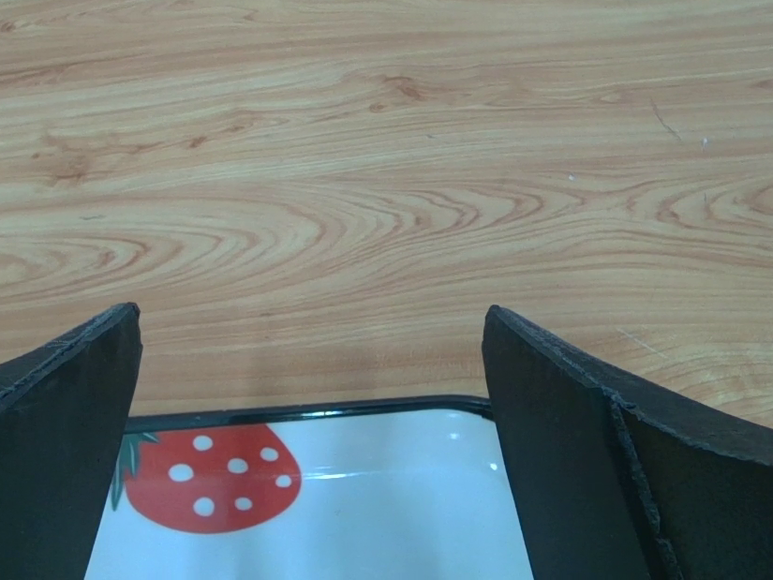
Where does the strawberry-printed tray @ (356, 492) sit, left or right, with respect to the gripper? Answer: right
